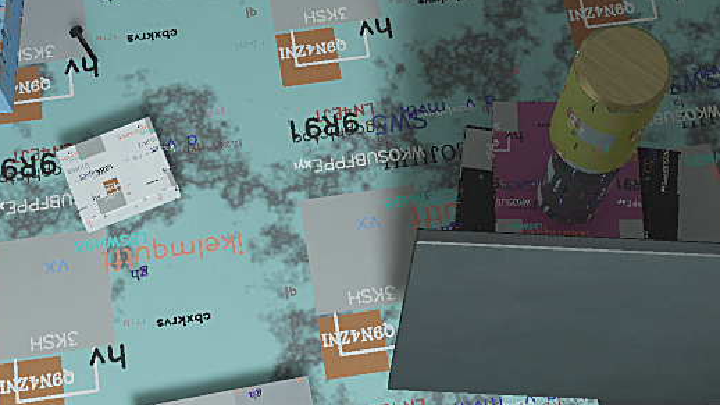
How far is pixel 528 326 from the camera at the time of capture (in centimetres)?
84.7

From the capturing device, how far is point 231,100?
1.23 metres

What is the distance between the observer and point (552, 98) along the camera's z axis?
124.2 cm

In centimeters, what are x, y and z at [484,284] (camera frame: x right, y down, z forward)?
(6.9, 4.6, 76.7)

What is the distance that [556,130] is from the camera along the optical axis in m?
1.01

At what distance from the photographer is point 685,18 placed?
1.27m

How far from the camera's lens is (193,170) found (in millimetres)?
1211

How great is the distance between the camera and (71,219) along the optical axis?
1193 mm

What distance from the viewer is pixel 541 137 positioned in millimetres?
1184

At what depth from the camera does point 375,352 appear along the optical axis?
1.16 metres
